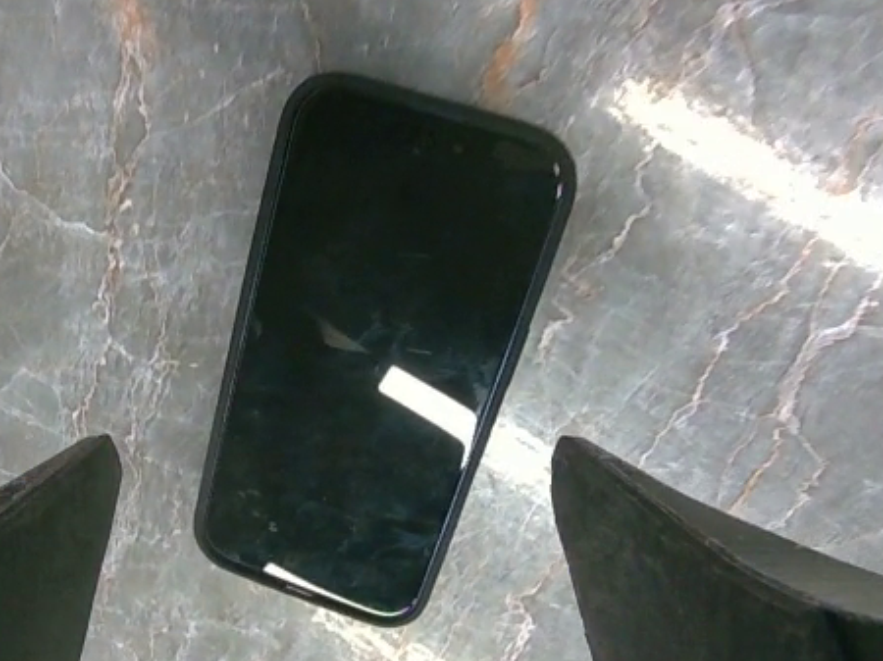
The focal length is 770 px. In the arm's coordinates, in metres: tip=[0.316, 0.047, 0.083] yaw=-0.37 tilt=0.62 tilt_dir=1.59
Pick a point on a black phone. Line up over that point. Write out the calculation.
Black phone: at (415, 210)
Spot straight below the gripper: (395, 356)
Gap right in the picture ≈ 0.004 m
Gap up in the picture ≈ 0.038 m
Picture right, in the arm's axes = (cos(yaw), sin(yaw)) = (cos(-0.37), sin(-0.37)) = (0.932, -0.362)
Picture up, in the arm's axes = (-sin(yaw), cos(yaw)) = (0.362, 0.932)
Move = gap right · picture right + gap up · picture up = 0.004 · (0.932, -0.362) + 0.038 · (0.362, 0.932) = (0.017, 0.034) m
Target = tip + move = (0.316, 0.047) + (0.017, 0.034) = (0.333, 0.081) m
Length of the move = √(0.017² + 0.034²) = 0.038 m
Lined up already (within 0.02 m)? 0.038 ≥ 0.02, so no
